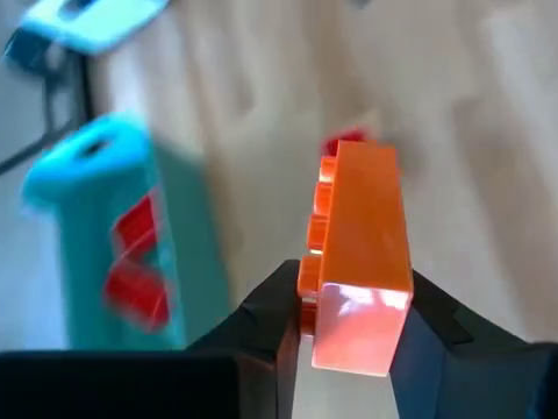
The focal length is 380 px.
The surface at (51, 317) closer than the orange rectangular plastic brick at (359, 249)?
Answer:
No
Are the camera and the surface at (449, 132) separated by more than 7 inches?
Answer:
Yes
Give the depth of the surface at (307, 85) relative to the camera. Give it in inches. Just the number.
Answer:
11.6
please estimate depth for the surface at (134, 212)
Give it in inches. Just the number.
Answer:
13.3
I'd like the distance from the camera to the surface at (414, 160). Give it in inches. Just the number.
Answer:
9.8
